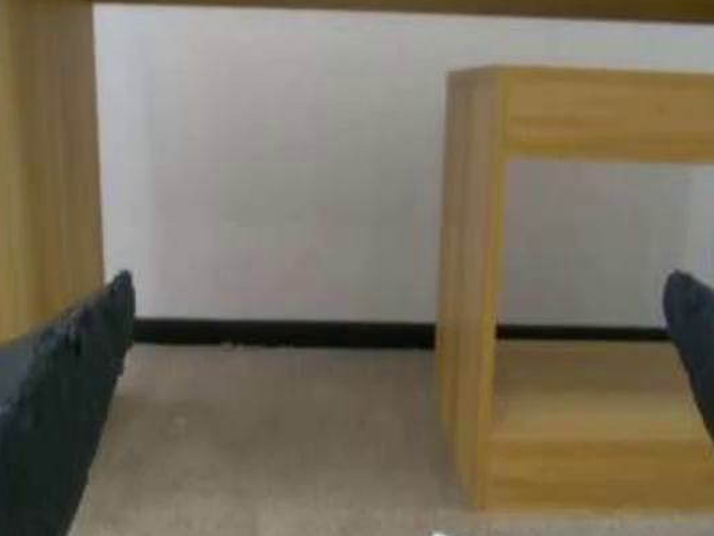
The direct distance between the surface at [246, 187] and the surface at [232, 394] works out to 0.37 metres.
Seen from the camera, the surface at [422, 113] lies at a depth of 1.39 metres.
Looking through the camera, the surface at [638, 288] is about 1.45 metres away.
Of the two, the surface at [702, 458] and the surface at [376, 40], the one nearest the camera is the surface at [702, 458].
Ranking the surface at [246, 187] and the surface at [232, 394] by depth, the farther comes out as the surface at [246, 187].
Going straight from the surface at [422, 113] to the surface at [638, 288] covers 0.56 metres.
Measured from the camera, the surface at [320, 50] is 1.37 metres away.
